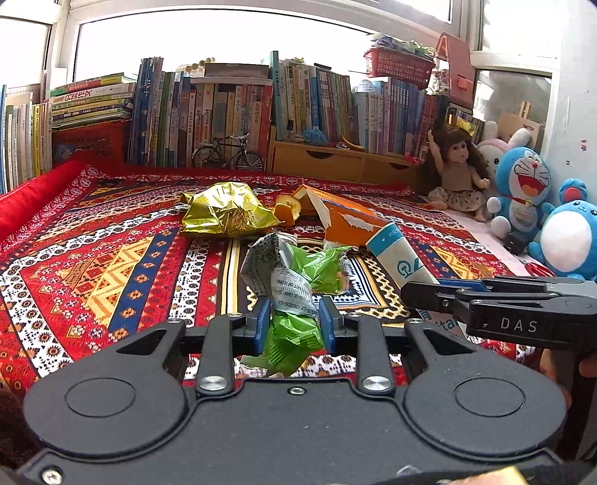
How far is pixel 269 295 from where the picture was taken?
0.16m

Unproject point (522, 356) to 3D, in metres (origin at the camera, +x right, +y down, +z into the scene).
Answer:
(0.263, 0.141, 0.221)

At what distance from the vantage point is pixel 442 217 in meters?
0.58

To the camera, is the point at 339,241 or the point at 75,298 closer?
the point at 75,298

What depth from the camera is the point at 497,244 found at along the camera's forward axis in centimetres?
50.8

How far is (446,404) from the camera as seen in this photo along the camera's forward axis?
4.7 cm

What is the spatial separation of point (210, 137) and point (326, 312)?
64.6 cm

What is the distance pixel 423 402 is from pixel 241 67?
743 millimetres

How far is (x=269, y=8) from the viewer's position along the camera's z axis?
2.110 feet

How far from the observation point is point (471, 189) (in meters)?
0.67

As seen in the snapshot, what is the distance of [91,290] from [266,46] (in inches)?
32.41

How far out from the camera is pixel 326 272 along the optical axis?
0.588 ft

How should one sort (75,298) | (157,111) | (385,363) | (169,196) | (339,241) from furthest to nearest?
(157,111) → (169,196) → (339,241) → (75,298) → (385,363)

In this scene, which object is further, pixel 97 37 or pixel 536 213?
pixel 97 37

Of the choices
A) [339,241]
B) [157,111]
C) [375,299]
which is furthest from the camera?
[157,111]

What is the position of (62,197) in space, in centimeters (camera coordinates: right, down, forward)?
(-47.1, -7.6, 40.5)

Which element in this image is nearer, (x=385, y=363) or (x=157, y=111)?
(x=385, y=363)

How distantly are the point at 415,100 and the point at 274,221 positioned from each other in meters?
0.64

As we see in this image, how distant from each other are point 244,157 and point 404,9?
782 mm

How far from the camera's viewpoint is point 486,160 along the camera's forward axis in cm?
64.7

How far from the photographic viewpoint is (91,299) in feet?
0.73

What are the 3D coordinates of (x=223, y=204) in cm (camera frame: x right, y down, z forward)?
(-10.1, -4.3, 37.0)

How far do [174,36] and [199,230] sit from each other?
0.74 metres
